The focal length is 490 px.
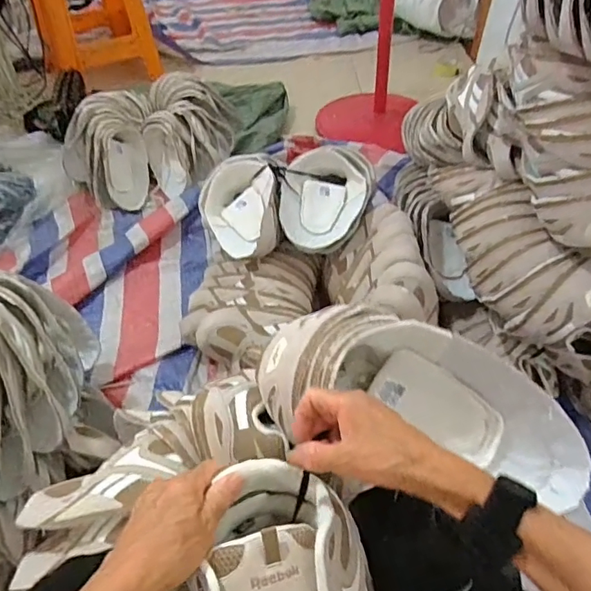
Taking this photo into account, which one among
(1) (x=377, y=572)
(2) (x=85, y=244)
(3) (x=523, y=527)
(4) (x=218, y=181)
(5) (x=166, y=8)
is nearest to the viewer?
(3) (x=523, y=527)

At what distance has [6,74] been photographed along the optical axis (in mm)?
1487

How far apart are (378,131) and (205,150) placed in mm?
519

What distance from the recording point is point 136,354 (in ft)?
3.118

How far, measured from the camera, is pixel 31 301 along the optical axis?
758 mm

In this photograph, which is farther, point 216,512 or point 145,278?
point 145,278

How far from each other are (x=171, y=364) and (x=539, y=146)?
71.0cm

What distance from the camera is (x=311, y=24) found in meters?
2.040

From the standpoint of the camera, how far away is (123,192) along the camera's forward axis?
1243mm

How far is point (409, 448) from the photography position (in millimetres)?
339

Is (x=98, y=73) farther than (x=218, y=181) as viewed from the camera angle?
Yes

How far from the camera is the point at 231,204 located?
3.349ft

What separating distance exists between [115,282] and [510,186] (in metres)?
0.801

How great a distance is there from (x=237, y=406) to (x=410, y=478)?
0.212 m

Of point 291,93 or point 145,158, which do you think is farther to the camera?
point 291,93

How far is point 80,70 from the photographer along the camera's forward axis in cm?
162.9

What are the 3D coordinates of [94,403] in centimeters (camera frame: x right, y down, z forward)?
(-32.5, 17.6, 80.2)

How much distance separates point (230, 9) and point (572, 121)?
191.9cm

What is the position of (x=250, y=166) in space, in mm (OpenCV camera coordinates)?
(-92, -261, 1000)

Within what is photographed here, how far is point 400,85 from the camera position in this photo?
190.9cm

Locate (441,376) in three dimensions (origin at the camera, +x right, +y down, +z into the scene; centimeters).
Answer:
(14.3, 8.0, 48.5)

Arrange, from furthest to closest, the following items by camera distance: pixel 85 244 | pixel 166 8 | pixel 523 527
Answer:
pixel 166 8 → pixel 85 244 → pixel 523 527

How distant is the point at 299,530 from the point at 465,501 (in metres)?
0.121
